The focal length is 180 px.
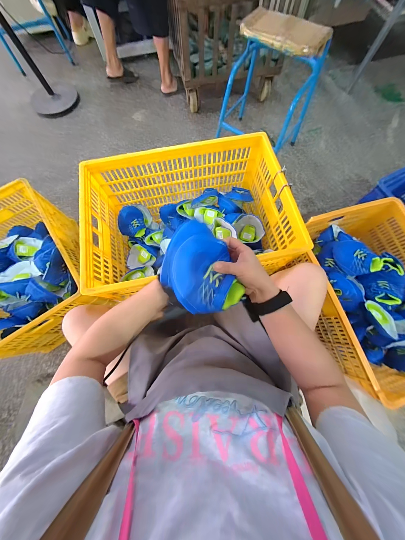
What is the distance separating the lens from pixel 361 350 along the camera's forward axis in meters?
0.525

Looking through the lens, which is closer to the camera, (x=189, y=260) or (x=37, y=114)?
(x=189, y=260)

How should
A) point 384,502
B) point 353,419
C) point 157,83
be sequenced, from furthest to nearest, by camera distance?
point 157,83, point 353,419, point 384,502

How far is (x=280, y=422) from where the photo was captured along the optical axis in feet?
0.679

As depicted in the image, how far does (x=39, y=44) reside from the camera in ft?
4.056

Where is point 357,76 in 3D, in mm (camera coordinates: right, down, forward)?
(1045, -1302, 1219)

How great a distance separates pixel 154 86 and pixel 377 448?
203.4 cm

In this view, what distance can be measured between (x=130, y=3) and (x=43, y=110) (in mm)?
795

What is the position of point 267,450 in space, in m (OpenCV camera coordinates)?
(0.067, 0.185, 0.186)

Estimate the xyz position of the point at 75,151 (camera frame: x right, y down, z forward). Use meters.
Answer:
(-0.790, -0.741, 1.126)

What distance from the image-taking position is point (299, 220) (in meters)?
0.542

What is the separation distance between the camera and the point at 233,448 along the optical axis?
18.8 cm

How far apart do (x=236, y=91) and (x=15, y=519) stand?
5.739 ft

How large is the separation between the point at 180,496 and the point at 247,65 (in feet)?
5.566

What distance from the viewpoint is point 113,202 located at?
799mm

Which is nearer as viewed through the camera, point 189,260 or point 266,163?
point 189,260

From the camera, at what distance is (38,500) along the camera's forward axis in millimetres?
136

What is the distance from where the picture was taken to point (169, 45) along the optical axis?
1.138 m

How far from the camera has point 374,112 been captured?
4.164ft

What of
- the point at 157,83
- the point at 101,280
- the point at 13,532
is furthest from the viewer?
the point at 157,83

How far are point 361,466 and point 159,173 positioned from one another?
84.8 cm

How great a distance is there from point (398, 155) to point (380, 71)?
741 mm
